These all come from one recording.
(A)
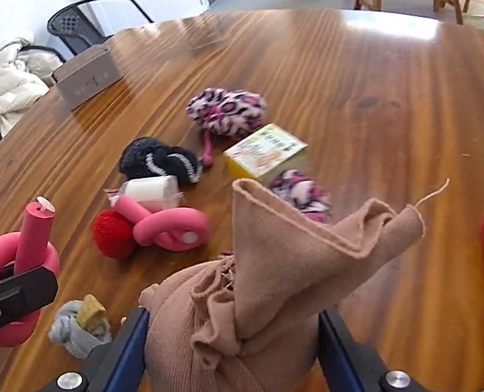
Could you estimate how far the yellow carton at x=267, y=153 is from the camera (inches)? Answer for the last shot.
Roughly 10.4 inches.
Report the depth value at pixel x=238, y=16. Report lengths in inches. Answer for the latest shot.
Roughly 24.1 inches.
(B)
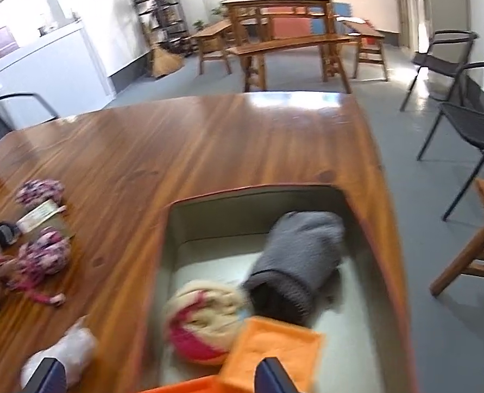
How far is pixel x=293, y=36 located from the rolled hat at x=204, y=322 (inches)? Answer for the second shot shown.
Roughly 176.6 inches.
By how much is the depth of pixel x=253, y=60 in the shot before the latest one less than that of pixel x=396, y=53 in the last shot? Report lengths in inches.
122.8 inches.
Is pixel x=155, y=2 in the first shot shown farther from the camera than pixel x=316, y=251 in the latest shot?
Yes.
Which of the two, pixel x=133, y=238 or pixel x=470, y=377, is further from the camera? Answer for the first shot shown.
Pixel x=133, y=238.
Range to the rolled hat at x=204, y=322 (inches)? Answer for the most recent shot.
Roughly 8.9 inches.
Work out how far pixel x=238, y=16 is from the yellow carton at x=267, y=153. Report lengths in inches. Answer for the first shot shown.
Roughly 18.9 inches.
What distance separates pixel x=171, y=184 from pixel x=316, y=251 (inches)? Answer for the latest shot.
Roughly 9.9 inches.
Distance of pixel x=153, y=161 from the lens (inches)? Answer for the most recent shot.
Roughly 20.0 inches.
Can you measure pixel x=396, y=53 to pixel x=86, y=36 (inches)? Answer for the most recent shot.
Roughly 135.4 inches.
